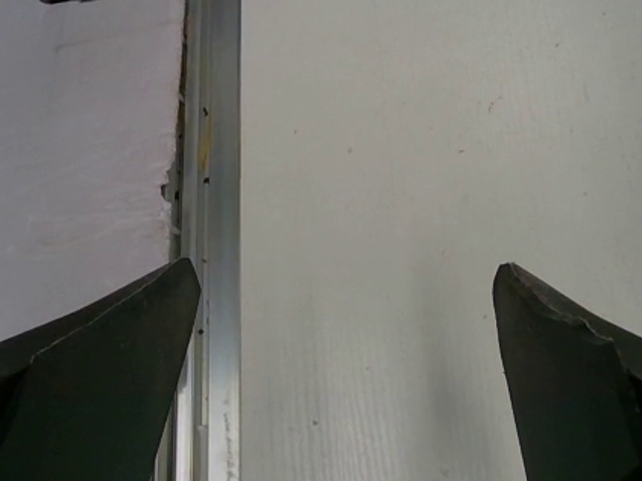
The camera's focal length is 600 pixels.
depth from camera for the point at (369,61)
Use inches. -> 14.5
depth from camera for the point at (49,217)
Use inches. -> 15.5
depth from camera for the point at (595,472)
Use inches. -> 3.3
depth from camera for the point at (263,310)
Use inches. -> 13.2
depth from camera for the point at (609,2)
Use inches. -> 13.3
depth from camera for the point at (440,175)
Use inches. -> 13.1
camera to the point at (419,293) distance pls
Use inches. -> 12.4
